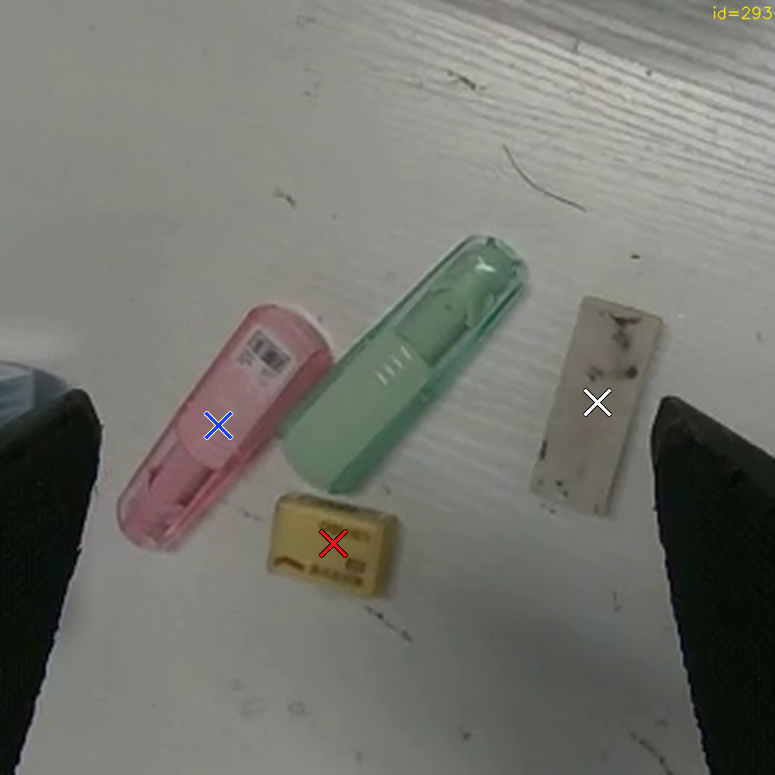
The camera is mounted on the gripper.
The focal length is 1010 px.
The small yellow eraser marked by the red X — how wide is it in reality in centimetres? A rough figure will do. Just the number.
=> 2
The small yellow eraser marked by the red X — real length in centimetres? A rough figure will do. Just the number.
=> 3
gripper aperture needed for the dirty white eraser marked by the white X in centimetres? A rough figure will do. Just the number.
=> 2
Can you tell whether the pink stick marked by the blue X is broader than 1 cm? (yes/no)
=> yes
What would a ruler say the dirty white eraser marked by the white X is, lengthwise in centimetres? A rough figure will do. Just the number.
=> 6
